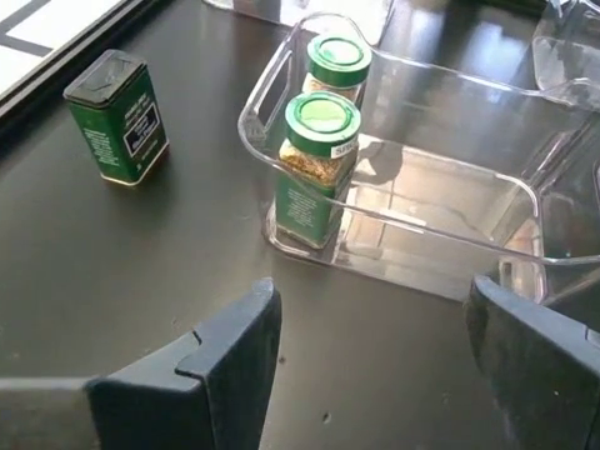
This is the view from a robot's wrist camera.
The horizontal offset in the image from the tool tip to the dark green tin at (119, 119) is 6.3 in left.
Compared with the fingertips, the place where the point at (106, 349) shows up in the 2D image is lower.
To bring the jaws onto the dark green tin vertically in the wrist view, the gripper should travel 1.2 in up.
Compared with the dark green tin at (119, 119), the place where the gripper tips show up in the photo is lower.
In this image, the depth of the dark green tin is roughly 10.9 in.
